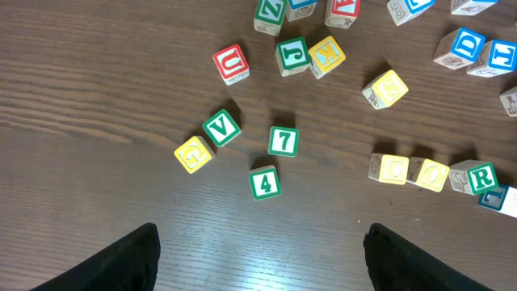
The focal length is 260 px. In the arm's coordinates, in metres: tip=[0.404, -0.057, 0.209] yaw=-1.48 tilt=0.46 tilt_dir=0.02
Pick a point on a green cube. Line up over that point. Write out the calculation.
Green cube: pixel (221, 128)
Going straight down, the gripper lands at: (253, 177)
Offset right in the image ≈ -0.033 m
Offset up in the image ≈ 0.053 m
Image right, in the arm's axes = (cos(yaw), sin(yaw)) = (cos(-1.48), sin(-1.48)) = (0.091, -0.996)
Image up, in the arm's axes = (-sin(yaw), cos(yaw)) = (0.996, 0.091)
Move = offset right × image right + offset up × image up = -0.033 × (0.091, -0.996) + 0.053 × (0.996, 0.091) = (0.050, 0.038) m
Goal = tip + move = (0.404, -0.057) + (0.050, 0.038) = (0.454, -0.019) m
Distance to move = √(0.050² + 0.038²) = 0.063 m
Lined up before the move (within 0.02 m)? 0.063 ≥ 0.02, so no
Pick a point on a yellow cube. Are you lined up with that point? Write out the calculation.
Yellow cube: pixel (195, 153)
Going straight down, the gripper lands at: (253, 177)
Offset right in the image ≈ -0.062 m
Offset up in the image ≈ 0.026 m
Image right, in the arm's axes = (cos(yaw), sin(yaw)) = (cos(-1.48), sin(-1.48)) = (0.091, -0.996)
Image up, in the arm's axes = (-sin(yaw), cos(yaw)) = (0.996, 0.091)
Move = offset right × image right + offset up × image up = -0.062 × (0.091, -0.996) + 0.026 × (0.996, 0.091) = (0.020, 0.064) m
Goal = tip + move = (0.404, -0.057) + (0.020, 0.064) = (0.424, 0.007) m
Distance to move = √(0.020² + 0.064²) = 0.067 m
Lined up (within 0.02 m)? 0.067 ≥ 0.02, so no
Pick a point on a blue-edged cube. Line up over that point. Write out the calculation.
Blue-edged cube: pixel (496, 63)
Going straight down, the gripper lands at: (253, 177)
Offset right in the image ≈ 0.261 m
Offset up in the image ≈ 0.126 m
Image right, in the arm's axes = (cos(yaw), sin(yaw)) = (cos(-1.48), sin(-1.48)) = (0.091, -0.996)
Image up, in the arm's axes = (-sin(yaw), cos(yaw)) = (0.996, 0.091)
Move = offset right × image right + offset up × image up = 0.261 × (0.091, -0.996) + 0.126 × (0.996, 0.091) = (0.149, -0.248) m
Goal = tip + move = (0.404, -0.057) + (0.149, -0.248) = (0.553, -0.305) m
Distance to move = √(0.149² + (-0.248)²) = 0.289 m
Lined up before the move (within 0.02 m)? 0.289 ≥ 0.02, so no
